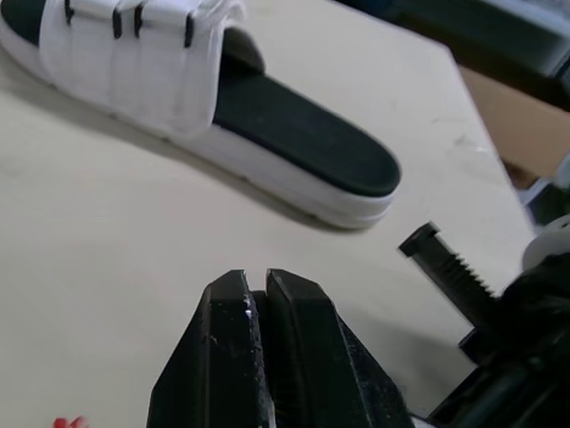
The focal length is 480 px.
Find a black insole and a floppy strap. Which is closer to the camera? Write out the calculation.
Black insole: pixel (256, 109), depth ≈ 28.6 cm
Floppy strap: pixel (132, 46), depth ≈ 24.3 cm
Compare the depths: 24.3 < 28.6
Closer: floppy strap
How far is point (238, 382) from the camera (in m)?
0.064
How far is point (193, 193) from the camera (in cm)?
25.9
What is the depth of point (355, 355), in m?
0.070
